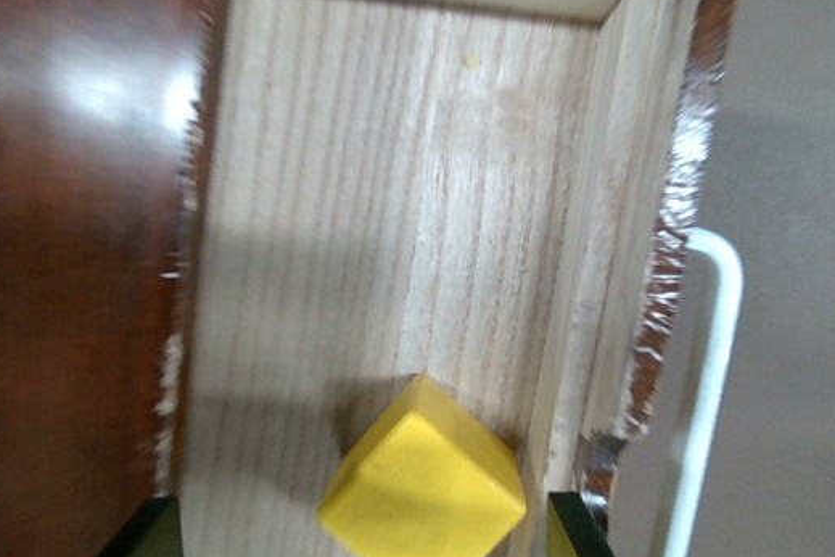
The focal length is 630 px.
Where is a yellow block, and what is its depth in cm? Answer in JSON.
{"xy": [422, 501], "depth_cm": 19.2}
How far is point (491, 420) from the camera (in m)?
0.238
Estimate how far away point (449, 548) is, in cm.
19.2
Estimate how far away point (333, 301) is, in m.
0.238
